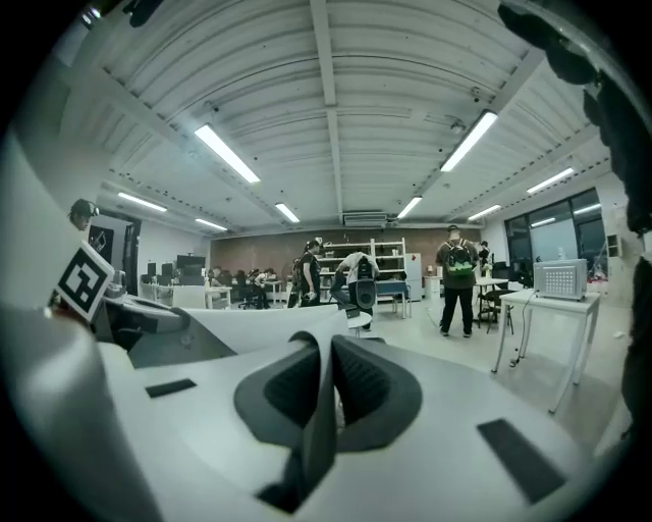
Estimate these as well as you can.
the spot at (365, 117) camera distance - 4.8 ft
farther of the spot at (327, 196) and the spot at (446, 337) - the spot at (327, 196)
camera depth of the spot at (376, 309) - 12.9 ft
